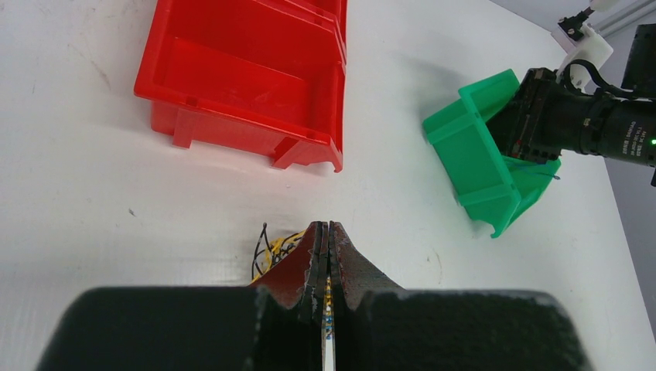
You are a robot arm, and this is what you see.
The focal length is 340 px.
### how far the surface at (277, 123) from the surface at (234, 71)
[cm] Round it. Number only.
12

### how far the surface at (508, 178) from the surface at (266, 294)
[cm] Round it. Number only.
39

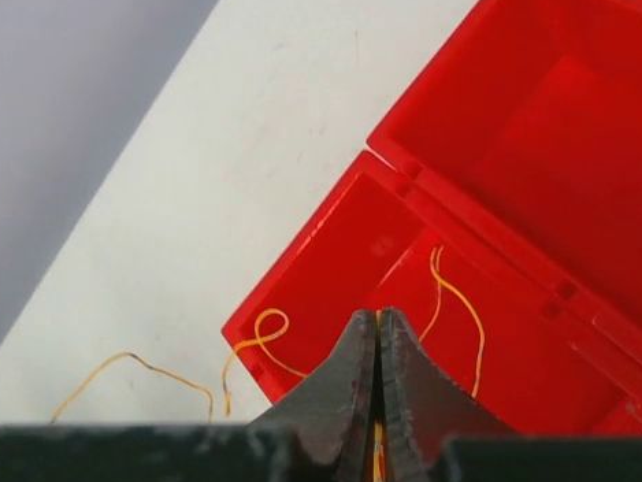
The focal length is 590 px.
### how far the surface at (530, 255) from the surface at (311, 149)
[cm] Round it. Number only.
23

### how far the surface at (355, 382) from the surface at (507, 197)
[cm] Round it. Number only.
25

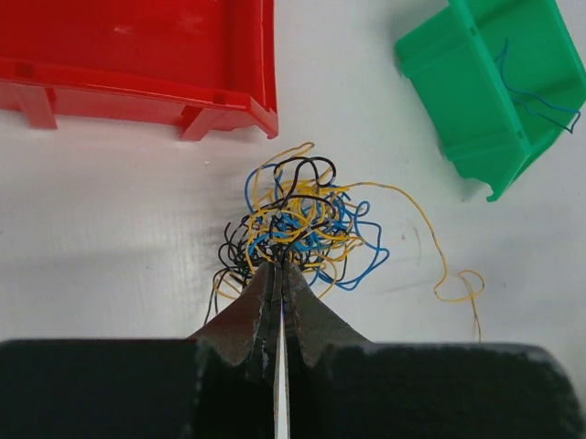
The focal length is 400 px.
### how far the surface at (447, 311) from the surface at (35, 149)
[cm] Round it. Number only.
36

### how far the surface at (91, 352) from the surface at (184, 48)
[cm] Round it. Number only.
29

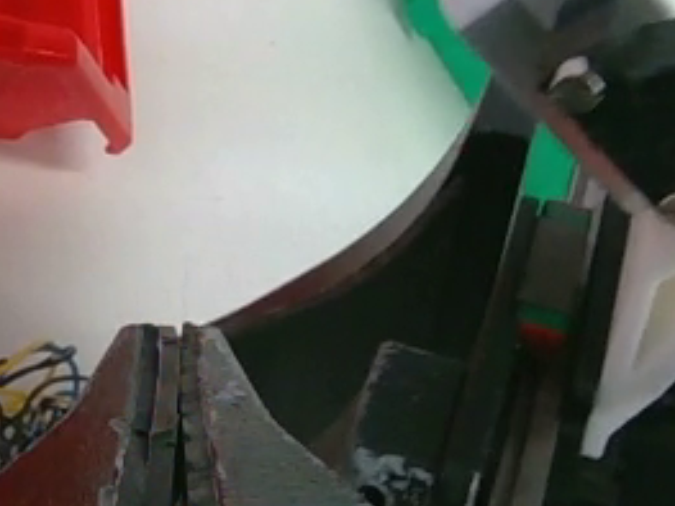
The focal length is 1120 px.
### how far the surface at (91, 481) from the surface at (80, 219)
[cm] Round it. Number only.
26

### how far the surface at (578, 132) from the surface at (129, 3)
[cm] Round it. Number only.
27

